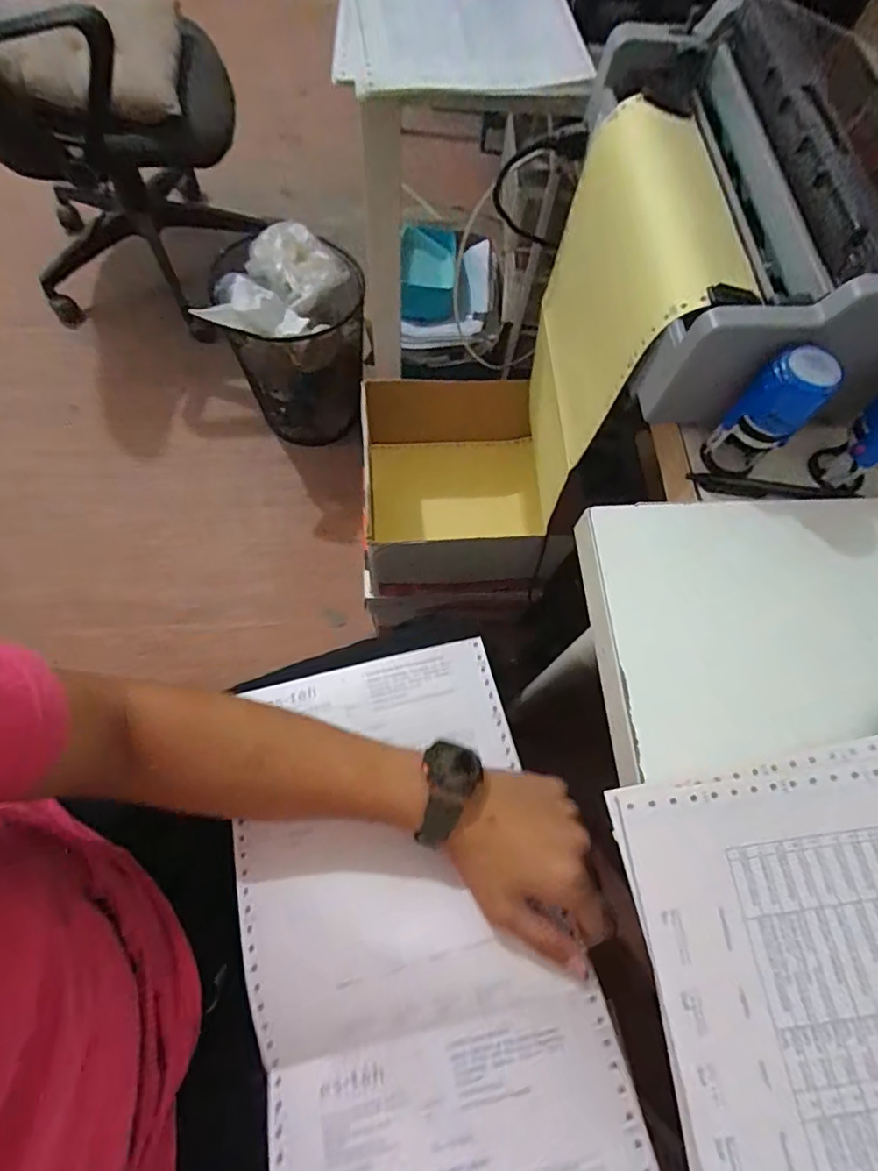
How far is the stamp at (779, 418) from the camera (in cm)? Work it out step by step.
Endpoints: (824, 350), (710, 472)
Actual span ≈ 12.3 cm
Span in pixels = √((824 − 710)² + (472 − 350)²) = 167 px
Focal length ≈ 530 px
Depth = focal length × actual span ÷ span in pixels = 530 × 12.3 ÷ 167 = 39.0 cm
